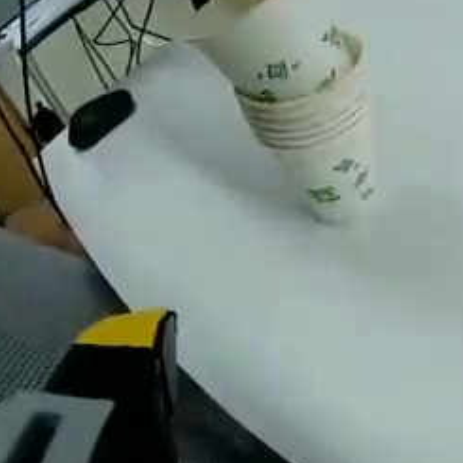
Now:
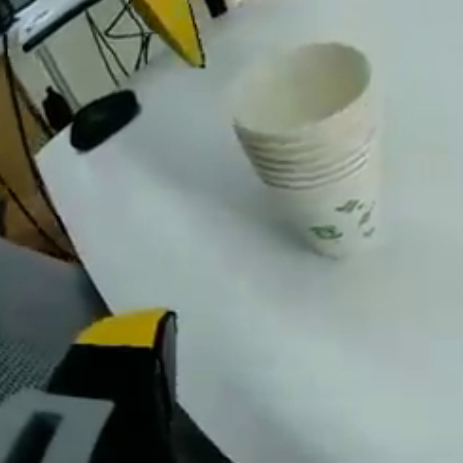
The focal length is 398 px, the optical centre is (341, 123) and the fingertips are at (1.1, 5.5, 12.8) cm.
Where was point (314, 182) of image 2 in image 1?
[311, 140]
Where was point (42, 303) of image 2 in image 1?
[48, 293]
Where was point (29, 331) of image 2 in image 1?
[38, 321]
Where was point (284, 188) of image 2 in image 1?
[283, 148]
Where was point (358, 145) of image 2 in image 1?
[351, 104]
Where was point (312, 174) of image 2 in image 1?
[309, 132]
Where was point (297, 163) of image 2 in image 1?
[294, 121]
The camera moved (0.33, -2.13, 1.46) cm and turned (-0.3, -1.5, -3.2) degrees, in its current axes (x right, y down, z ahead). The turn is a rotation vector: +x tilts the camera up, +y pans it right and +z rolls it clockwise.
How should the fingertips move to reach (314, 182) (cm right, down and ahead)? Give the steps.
In image 1: (311, 140)
Lens distortion: small
Corrected for the turn = (311, 140) rotated by (0.3, 1.5, 3.2) degrees = (321, 136)
Parallax in y = 136 − 182 = -46 px
Pixels from centre = 136 − 123 = 13 px
Depth = (focal length × move down − pixels from centre × move ahead) / parallax = (398 × (-2.13) − 13 × 1.46) / (-46) = (-847.74 − 18.98) / (-46) = -866.72 / (-46) = 18.8 cm
Right of the camera = (x − centre x) × depth / focal length = (314 − 341) × 18.8 / 398 = -1.3 cm
Down from the camera = (y − centre y) × depth / focal length = (182 − 123) × 18.8 / 398 = 2.8 cm
From the fingertips = (right, down, depth) − fingertips = (-1.3, 2.8, 18.8) − (1.1, 5.5, 12.8) = (-2.4, -2.7, 6.0) cm
Would the fingertips close on that exact spot? no
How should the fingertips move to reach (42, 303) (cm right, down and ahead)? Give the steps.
In image 1: (48, 293)
Lens distortion: too large to triangulate
Estimated depth ≈ 21.7 cm
Right of the camera ≈ -22.8 cm
Down from the camera ≈ 13.8 cm
From the fingertips = (right, down, depth) − fingertips = (-22.8, 13.8, 21.7) − (1.1, 5.5, 12.8) = (-23.9, 8.3, 8.9) cm
Would the fingertips close on that exact spot? no
